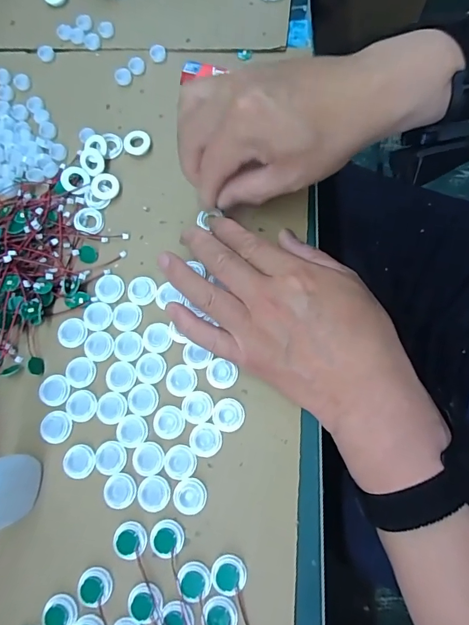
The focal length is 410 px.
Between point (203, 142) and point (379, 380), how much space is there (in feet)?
0.646

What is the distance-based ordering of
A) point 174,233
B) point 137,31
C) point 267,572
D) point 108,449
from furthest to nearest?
1. point 137,31
2. point 174,233
3. point 108,449
4. point 267,572

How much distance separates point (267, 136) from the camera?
25.1 centimetres

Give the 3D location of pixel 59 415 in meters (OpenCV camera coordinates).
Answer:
(-0.130, 0.076, 0.318)

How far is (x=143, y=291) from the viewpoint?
329 mm

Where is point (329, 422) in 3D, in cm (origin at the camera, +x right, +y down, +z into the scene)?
(6.5, 7.4, 28.0)

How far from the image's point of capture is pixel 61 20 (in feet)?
1.298

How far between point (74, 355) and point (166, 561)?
0.160 m

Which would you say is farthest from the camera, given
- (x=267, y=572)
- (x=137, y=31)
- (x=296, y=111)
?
(x=137, y=31)

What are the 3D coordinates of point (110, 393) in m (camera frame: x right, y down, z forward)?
(-0.092, 0.060, 0.318)

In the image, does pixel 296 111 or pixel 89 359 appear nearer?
pixel 296 111

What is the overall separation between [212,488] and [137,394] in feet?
0.283

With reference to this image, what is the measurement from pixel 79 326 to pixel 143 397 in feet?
0.251

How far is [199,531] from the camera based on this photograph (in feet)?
0.953

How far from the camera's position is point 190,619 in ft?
0.904

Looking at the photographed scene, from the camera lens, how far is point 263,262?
10.88 inches

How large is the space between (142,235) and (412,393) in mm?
236

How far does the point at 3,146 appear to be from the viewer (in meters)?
0.367

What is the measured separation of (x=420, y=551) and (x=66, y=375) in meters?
0.264

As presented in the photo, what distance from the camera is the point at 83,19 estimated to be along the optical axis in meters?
0.385

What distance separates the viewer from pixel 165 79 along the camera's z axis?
0.371 m

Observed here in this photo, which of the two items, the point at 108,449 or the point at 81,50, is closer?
the point at 108,449

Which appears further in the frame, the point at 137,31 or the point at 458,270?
the point at 458,270
